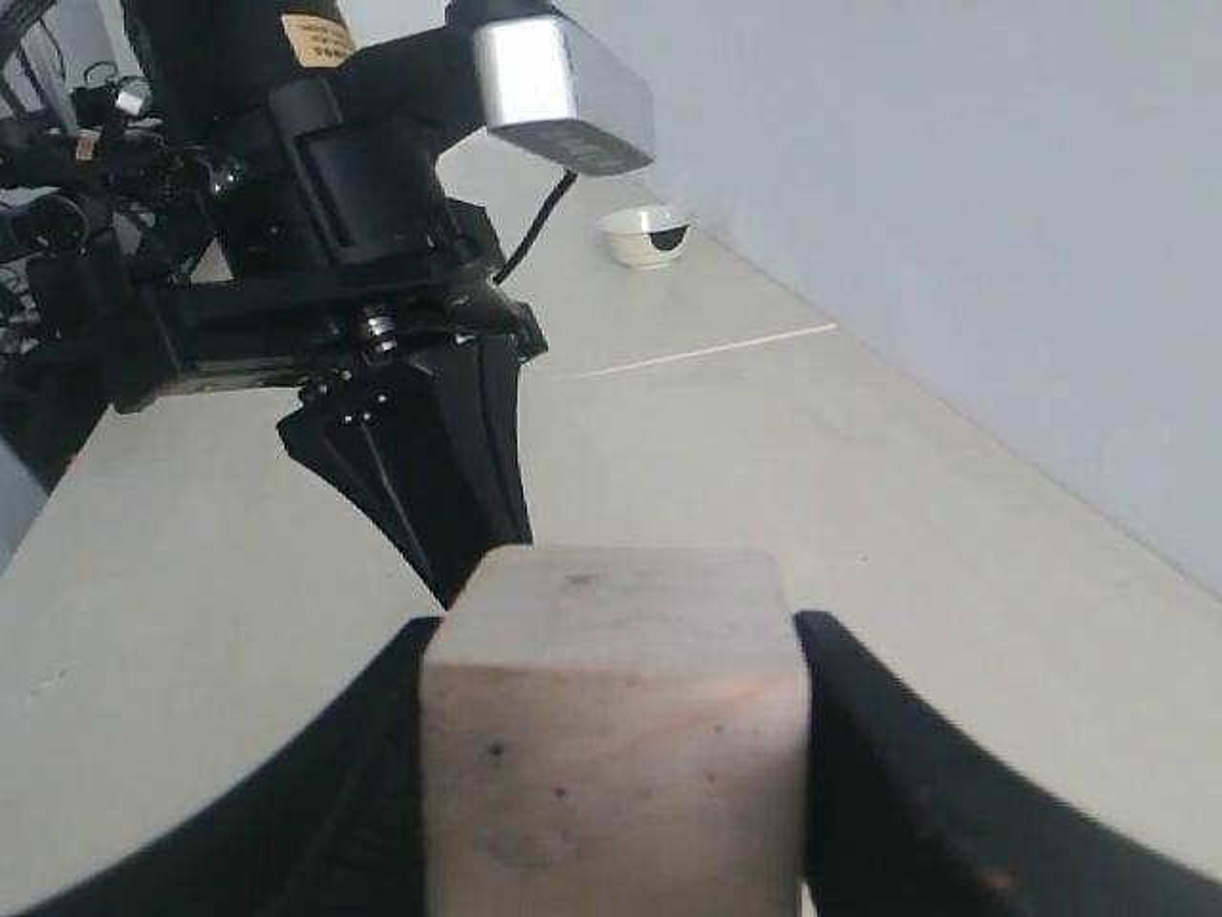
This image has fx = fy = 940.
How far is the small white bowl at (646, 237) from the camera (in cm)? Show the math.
Actual span ≈ 10.3 cm
Edge pixels: (607, 241), (690, 233)
Span in the image = √((690 − 607)² + (241 − 233)²) = 83 px
Depth = focal length × actual span / span in the image = 940 × 10.3 / 83 = 116.7 cm
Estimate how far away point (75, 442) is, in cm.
122.0
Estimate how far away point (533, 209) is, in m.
1.509
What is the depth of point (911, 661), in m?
0.487
